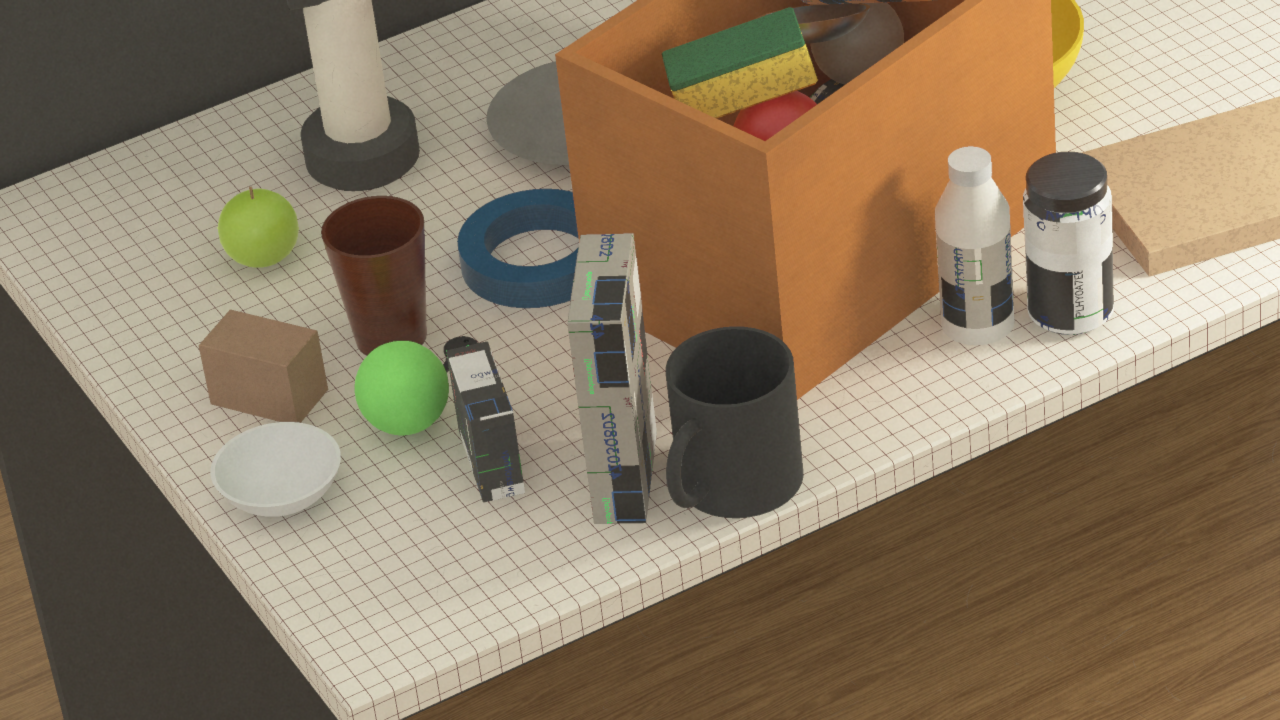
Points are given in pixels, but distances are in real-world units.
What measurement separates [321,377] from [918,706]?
3.061 feet

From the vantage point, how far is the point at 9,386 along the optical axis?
126.63 inches

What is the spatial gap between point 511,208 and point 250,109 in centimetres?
29.0

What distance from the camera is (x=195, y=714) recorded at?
11.506 ft

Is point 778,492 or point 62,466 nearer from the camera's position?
point 778,492

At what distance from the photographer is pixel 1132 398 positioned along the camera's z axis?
3903mm

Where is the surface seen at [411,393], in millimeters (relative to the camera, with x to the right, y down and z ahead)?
(-159, 23, 2774)

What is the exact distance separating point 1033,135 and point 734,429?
38.7 cm

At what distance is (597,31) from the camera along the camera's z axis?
280.0 cm

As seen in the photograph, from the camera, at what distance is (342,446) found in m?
2.814

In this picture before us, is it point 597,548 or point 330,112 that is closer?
point 597,548

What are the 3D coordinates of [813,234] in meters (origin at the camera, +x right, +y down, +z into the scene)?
(0.120, -0.087, 2.743)

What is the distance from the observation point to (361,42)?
299.3 centimetres

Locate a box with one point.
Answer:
(612, 378)

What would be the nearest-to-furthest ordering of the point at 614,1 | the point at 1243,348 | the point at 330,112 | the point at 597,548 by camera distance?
the point at 597,548 < the point at 330,112 < the point at 614,1 < the point at 1243,348

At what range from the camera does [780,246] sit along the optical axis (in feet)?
8.922

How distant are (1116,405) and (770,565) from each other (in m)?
0.399

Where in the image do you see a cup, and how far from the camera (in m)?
(379, 269), 2.823 m

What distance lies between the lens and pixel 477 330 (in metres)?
2.904
